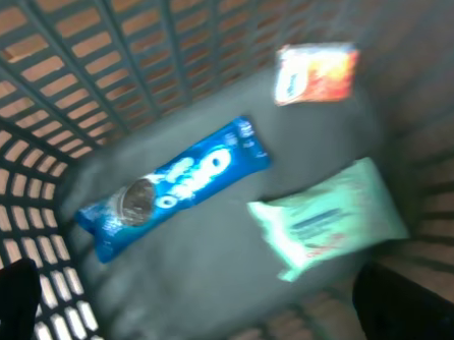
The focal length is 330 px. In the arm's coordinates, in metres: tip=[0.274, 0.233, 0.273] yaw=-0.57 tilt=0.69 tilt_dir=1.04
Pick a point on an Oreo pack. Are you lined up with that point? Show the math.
Oreo pack: at (172, 185)
Going straight down, the gripper lands at: (200, 249)
Offset right in the image ≈ -0.028 m
Offset up in the image ≈ 0.063 m
Image right, in the arm's axes = (cos(yaw), sin(yaw)) = (cos(-0.57), sin(-0.57)) = (0.842, -0.540)
Image up, in the arm's axes = (-sin(yaw), cos(yaw)) = (0.540, 0.842)
Move = offset right × image right + offset up × image up = -0.028 × (0.842, -0.540) + 0.063 × (0.540, 0.842) = (0.010, 0.068) m
Target = tip + move = (0.274, 0.233) + (0.010, 0.068) = (0.284, 0.301) m
Distance to move = √(0.010² + 0.068²) = 0.069 m
Lined up (within 0.02 m)? 0.069 ≥ 0.02, so no
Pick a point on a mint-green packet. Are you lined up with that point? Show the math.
Mint-green packet: at (326, 227)
Going straight down, the gripper lands at: (200, 249)
Offset right in the image ≈ 0.121 m
Offset up in the image ≈ 0.022 m
Image right, in the arm's axes = (cos(yaw), sin(yaw)) = (cos(-0.57), sin(-0.57)) = (0.842, -0.540)
Image up, in the arm's axes = (-sin(yaw), cos(yaw)) = (0.540, 0.842)
Move = offset right × image right + offset up × image up = 0.121 × (0.842, -0.540) + 0.022 × (0.540, 0.842) = (0.114, -0.047) m
Target = tip + move = (0.274, 0.233) + (0.114, -0.047) = (0.388, 0.186) m
Distance to move = √(0.114² + (-0.047)²) = 0.123 m
Lined up (within 0.02 m)? 0.123 ≥ 0.02, so no
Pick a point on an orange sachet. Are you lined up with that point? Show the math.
Orange sachet: at (317, 73)
Going straight down, the gripper lands at: (200, 249)
Offset right in the image ≈ 0.122 m
Offset up in the image ≈ 0.179 m
Image right, in the arm's axes = (cos(yaw), sin(yaw)) = (cos(-0.57), sin(-0.57)) = (0.842, -0.540)
Image up, in the arm's axes = (-sin(yaw), cos(yaw)) = (0.540, 0.842)
Move = offset right × image right + offset up × image up = 0.122 × (0.842, -0.540) + 0.179 × (0.540, 0.842) = (0.199, 0.085) m
Target = tip + move = (0.274, 0.233) + (0.199, 0.085) = (0.473, 0.318) m
Distance to move = √(0.199² + 0.085²) = 0.216 m
Lined up (within 0.02 m)? 0.216 ≥ 0.02, so no
